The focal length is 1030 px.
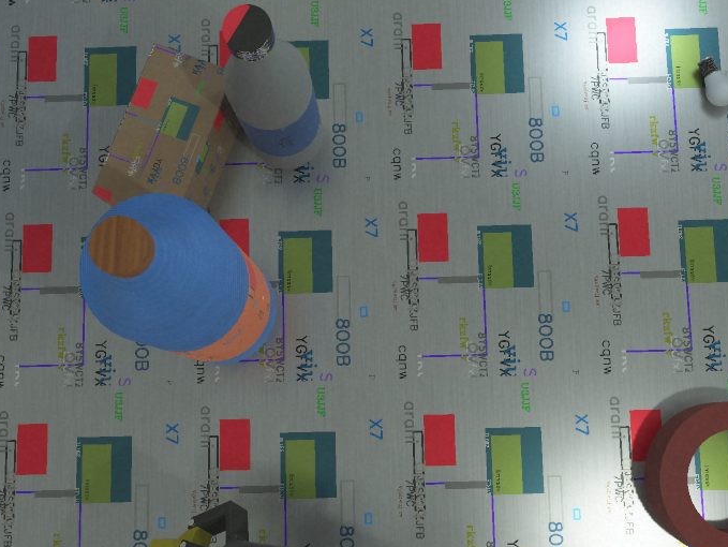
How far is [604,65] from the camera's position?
0.844 m

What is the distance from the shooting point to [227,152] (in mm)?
839

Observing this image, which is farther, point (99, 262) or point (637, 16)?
point (637, 16)

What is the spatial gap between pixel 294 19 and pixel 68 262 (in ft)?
0.897

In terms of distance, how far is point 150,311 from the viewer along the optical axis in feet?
1.850

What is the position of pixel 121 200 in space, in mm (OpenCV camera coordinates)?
(-179, -54, 760)

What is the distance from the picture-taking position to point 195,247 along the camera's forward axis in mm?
570

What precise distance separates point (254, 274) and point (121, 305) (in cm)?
16.0

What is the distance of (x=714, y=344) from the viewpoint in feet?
2.657

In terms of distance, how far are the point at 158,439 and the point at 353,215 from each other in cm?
23.6

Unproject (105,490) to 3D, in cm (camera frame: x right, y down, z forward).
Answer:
(-20.2, 17.0, 80.9)

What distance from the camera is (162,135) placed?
76.6 cm

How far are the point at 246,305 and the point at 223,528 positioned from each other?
0.144 meters

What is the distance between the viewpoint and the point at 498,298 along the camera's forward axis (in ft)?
2.691

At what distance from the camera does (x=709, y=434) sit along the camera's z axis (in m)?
0.753

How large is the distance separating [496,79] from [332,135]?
143 millimetres

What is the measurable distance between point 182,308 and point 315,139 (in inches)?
10.83

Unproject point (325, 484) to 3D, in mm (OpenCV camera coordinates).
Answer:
(-30, 164, 804)

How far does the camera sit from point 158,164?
76.3 centimetres
